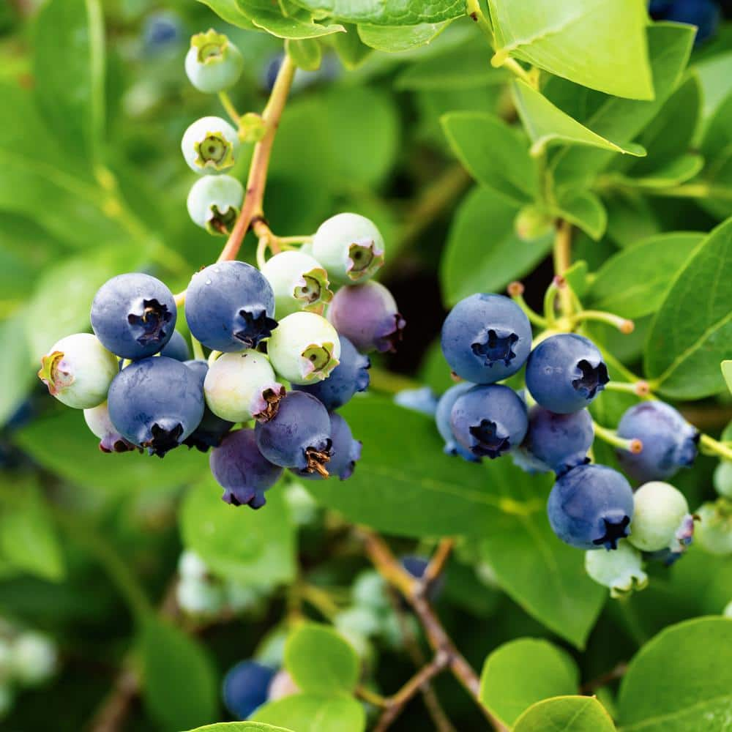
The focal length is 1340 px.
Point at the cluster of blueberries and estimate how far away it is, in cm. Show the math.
Location: (566, 436)
Endpoints: (450, 313), (678, 555)
Apparent span = √((678 − 450)² + (555 − 313)²) = 332 px
Physical span ≈ 5.8 cm
Distance from the camera = focal length × physical span / apparent span = 1340 × 5.8 / 332 = 23.4 cm
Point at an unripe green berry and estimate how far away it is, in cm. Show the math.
Location: (78, 371)
Endpoints: (41, 364), (114, 376)
Apparent span = √((114 − 41)² + (376 − 364)²) = 74 px
Physical span ≈ 1.2 cm
Distance from the camera = focal length × physical span / apparent span = 1340 × 1.2 / 74 = 21.7 cm
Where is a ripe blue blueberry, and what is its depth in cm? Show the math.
Location: (156, 403)
Endpoints: (116, 427), (199, 378)
Apparent span = √((199 − 116)² + (427 − 378)²) = 96 px
Physical span ≈ 1.5 cm
Distance from the camera = focal length × physical span / apparent span = 1340 × 1.5 / 96 = 20.9 cm
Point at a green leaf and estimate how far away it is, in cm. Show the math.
Location: (558, 124)
Endpoints: (514, 102), (643, 155)
Apparent span = √((643 − 514)² + (155 − 102)²) = 139 px
Physical span ≈ 2.5 cm
Distance from the camera = focal length × physical span / apparent span = 1340 × 2.5 / 139 = 24.1 cm
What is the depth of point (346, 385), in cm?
22.3
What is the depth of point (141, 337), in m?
0.21
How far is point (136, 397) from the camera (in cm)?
20.8
